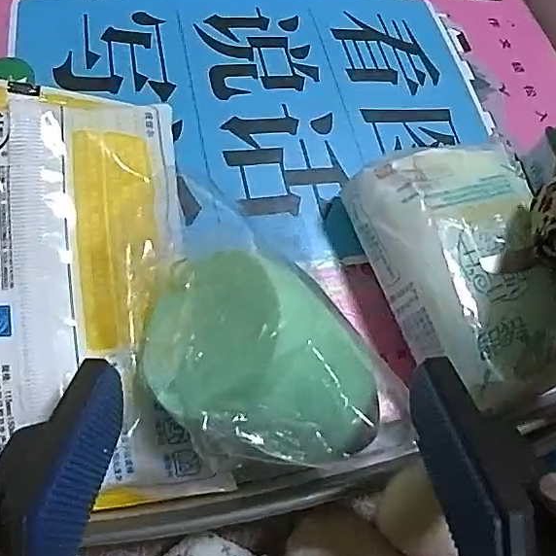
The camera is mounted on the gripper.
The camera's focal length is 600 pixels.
Would the centre of the photo get closer to the white-and-yellow packet @ [14, 255] if the white-and-yellow packet @ [14, 255] were nudged slightly leftward? No.
With sorted(objs, key=lambda o: -o.x), would the pale green tissue pack appear before or after a detection at the image's centre column? Before.
If the bagged green sponge were nudged slightly leftward in the image, would it get farther sideways from the white-and-yellow packet @ [14, 255]? No.
Between the pale green tissue pack and the bagged green sponge, which would min() with key set to pixel x return, the bagged green sponge or the pale green tissue pack? The bagged green sponge.
